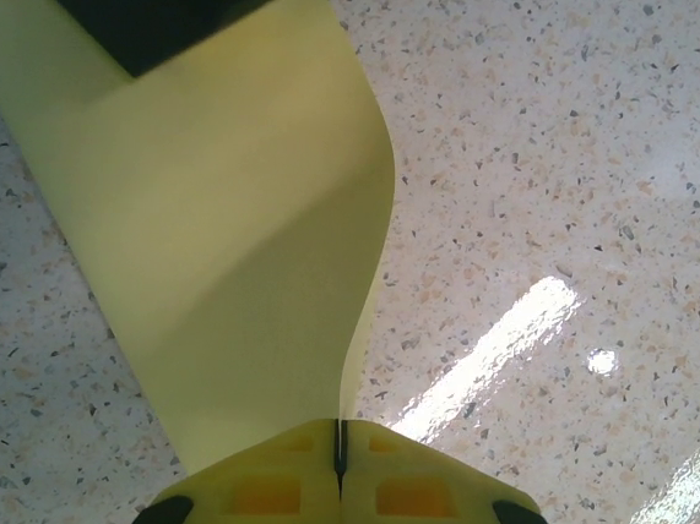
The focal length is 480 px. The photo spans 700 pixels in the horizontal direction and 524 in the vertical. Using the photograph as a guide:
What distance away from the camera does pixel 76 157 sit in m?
0.137

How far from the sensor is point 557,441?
155 mm

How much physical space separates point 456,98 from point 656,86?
0.237 ft

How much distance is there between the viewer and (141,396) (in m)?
0.137

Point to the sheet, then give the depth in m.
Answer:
(226,247), 0.143 m

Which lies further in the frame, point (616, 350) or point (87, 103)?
point (616, 350)

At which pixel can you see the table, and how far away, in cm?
[557, 162], 16.0 cm

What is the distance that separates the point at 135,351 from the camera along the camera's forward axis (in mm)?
137

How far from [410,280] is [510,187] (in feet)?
0.149

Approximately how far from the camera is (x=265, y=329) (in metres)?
0.144

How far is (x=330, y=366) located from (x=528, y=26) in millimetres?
130

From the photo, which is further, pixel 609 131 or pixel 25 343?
pixel 609 131

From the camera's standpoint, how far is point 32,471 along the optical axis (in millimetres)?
131

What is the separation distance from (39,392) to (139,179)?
2.67 inches

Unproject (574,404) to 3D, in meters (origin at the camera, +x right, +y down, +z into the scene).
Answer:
(0.073, 0.047, 0.156)

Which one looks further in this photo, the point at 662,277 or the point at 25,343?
the point at 662,277

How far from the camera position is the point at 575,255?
6.27 inches

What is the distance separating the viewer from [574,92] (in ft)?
0.532

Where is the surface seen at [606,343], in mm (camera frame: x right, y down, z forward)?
(85, 27, 159)
